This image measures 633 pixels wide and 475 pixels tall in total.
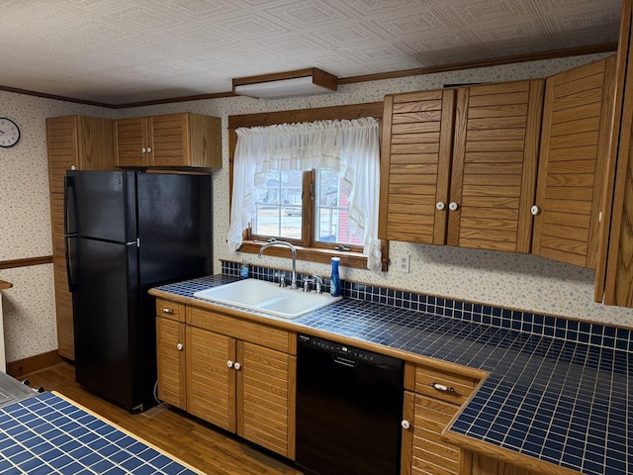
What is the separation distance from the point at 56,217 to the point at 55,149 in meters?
0.56

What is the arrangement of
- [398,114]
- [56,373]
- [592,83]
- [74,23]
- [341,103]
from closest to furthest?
1. [592,83]
2. [74,23]
3. [398,114]
4. [341,103]
5. [56,373]

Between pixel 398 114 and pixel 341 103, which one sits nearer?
pixel 398 114

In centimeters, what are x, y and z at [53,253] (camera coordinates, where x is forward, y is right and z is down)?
(376, -223, 14)

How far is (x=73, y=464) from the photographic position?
106 cm

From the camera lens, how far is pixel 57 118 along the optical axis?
11.6 ft

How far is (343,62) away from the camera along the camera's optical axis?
2.44 m

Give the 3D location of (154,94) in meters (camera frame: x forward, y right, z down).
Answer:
(3.51, -1.28, -1.13)

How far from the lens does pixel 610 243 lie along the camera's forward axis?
4.01 feet

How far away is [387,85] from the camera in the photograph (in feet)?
8.69

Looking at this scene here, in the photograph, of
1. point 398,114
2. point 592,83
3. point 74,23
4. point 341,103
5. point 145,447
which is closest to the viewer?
point 145,447

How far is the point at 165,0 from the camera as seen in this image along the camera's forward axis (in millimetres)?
1643

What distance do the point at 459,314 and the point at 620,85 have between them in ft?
5.11

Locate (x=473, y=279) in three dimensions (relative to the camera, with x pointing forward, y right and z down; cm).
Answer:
(246, 87, 23)

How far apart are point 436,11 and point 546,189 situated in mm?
852

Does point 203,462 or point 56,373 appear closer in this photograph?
point 203,462

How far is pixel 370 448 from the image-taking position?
2.16 metres

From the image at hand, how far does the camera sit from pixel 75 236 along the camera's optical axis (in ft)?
10.7

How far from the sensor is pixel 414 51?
7.21 ft

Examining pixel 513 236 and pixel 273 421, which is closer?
pixel 513 236

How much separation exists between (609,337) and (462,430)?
3.84ft

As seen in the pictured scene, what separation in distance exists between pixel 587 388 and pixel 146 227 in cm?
267

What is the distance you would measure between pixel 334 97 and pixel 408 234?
1.10 m
